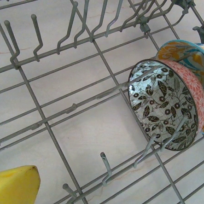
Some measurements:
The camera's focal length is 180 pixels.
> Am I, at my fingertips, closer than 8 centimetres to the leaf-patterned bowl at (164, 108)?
No.
